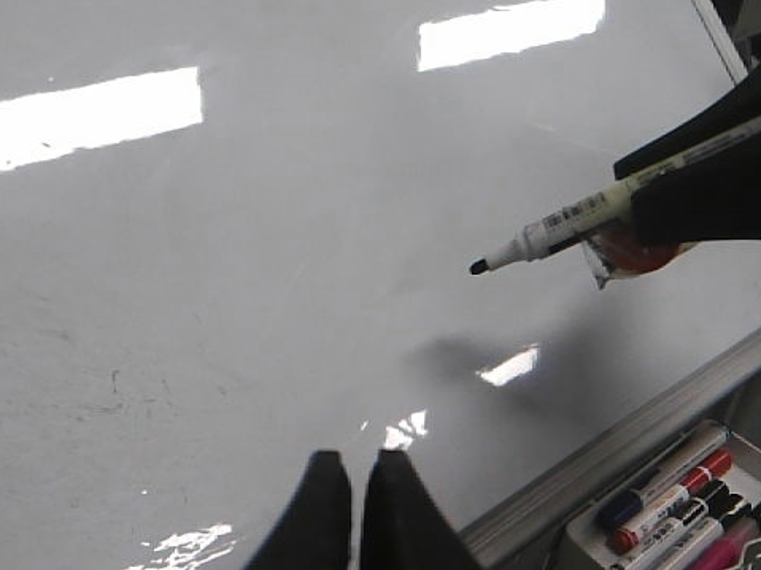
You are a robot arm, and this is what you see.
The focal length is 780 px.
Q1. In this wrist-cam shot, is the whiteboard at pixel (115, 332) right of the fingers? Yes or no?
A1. no

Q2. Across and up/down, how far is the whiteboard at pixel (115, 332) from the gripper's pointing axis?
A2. Move 0.080 m to the left and 0.036 m down.

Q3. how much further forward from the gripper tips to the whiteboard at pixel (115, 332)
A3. Close to 0.144 m.

